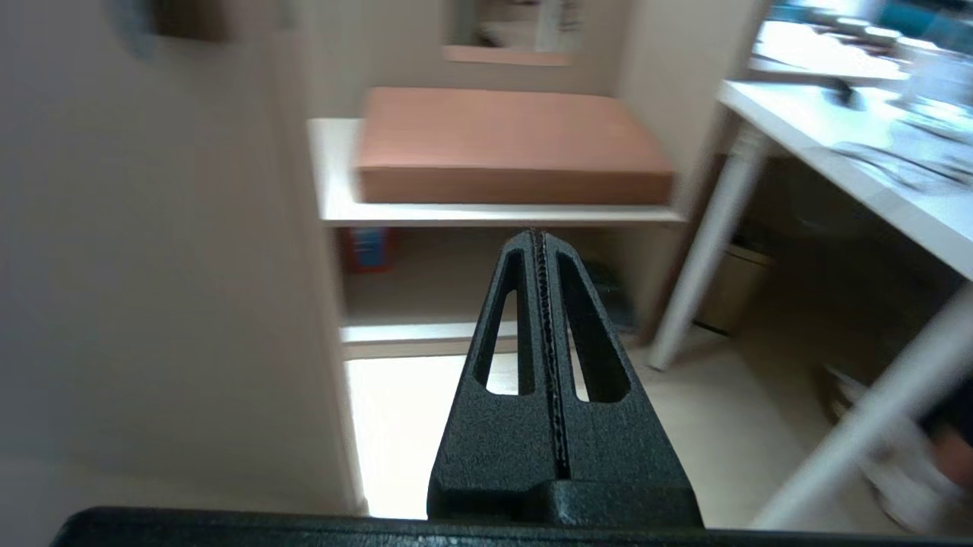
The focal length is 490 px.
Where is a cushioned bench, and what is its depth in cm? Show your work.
Position in the image: (508, 143)
Edges: (357, 145), (661, 148)
Size in the image = sqrt((661 - 357)^2 + (148 - 145)^2) = 304 px
Actual size ≈ 68.5 cm
Depth = focal length * actual size / size in the image = 490 * 68.5 / 304 = 110.4 cm
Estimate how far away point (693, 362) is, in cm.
130.5
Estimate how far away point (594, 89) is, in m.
1.363
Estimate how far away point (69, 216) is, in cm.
56.2
